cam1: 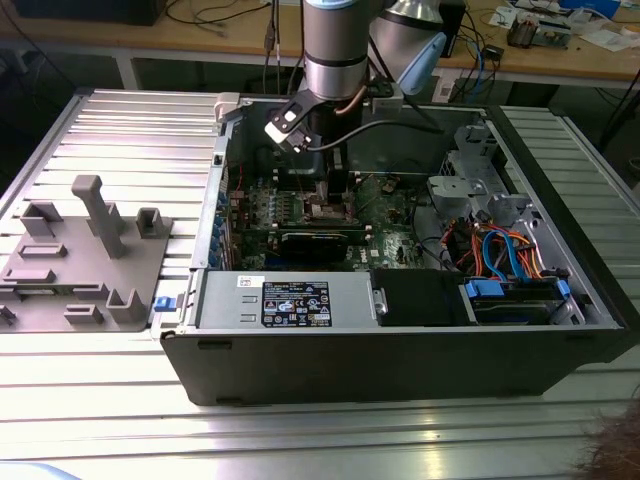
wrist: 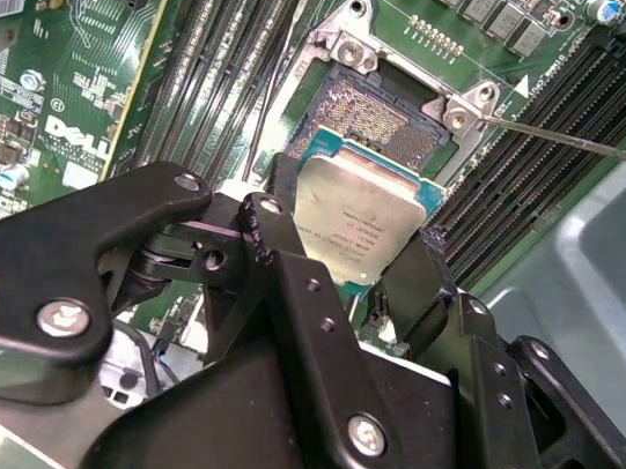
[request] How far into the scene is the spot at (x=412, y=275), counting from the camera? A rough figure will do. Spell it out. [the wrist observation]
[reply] one hundred forty-two millimetres
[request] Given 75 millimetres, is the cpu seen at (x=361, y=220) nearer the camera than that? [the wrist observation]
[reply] no
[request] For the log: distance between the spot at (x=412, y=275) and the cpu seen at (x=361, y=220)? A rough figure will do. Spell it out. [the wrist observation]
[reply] twenty-three millimetres
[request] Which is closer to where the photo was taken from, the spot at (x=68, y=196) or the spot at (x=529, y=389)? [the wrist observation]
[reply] the spot at (x=68, y=196)
